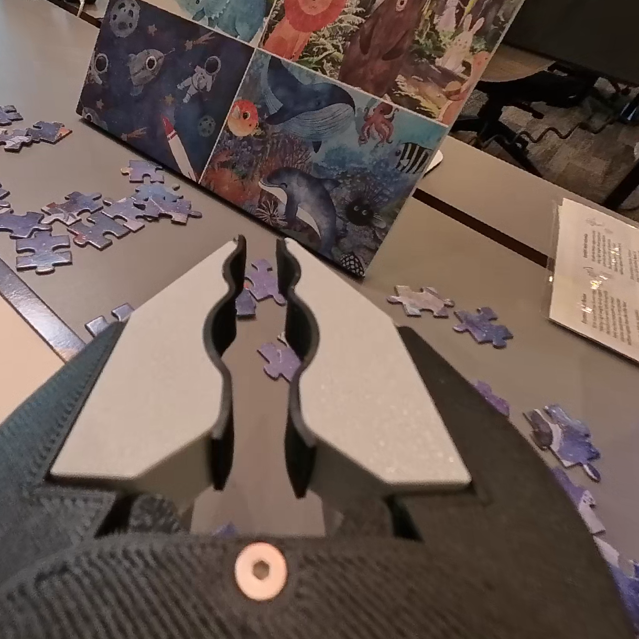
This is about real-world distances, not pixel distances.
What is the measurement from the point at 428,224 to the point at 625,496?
22.5cm

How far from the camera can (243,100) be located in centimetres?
30.1

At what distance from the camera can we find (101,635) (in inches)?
1.79

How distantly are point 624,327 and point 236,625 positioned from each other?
1.238 ft

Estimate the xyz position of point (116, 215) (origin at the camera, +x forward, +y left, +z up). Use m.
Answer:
(0.280, 0.146, 0.076)

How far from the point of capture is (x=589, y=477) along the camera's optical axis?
25.2 centimetres

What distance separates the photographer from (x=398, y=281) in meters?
0.32

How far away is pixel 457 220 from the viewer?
1.295 ft

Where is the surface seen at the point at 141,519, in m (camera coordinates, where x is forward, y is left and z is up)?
(0.058, 0.025, -0.027)

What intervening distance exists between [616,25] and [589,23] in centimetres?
1.3

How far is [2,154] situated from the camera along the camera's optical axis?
0.952ft

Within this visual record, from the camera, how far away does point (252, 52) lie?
291 mm

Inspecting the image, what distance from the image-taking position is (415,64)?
26.4cm

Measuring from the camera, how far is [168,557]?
0.05m

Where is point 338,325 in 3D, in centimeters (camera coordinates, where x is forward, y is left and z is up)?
(9.6, -0.4, -0.1)
